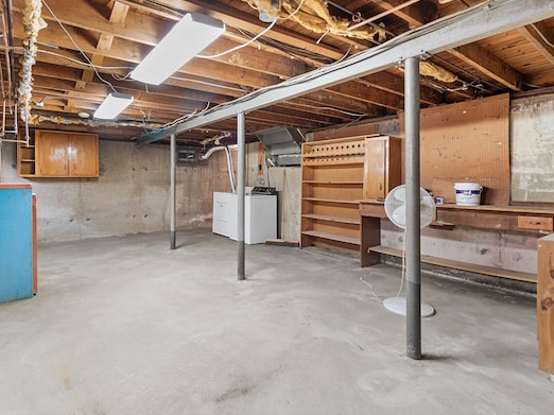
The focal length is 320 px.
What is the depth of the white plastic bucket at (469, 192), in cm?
355.5
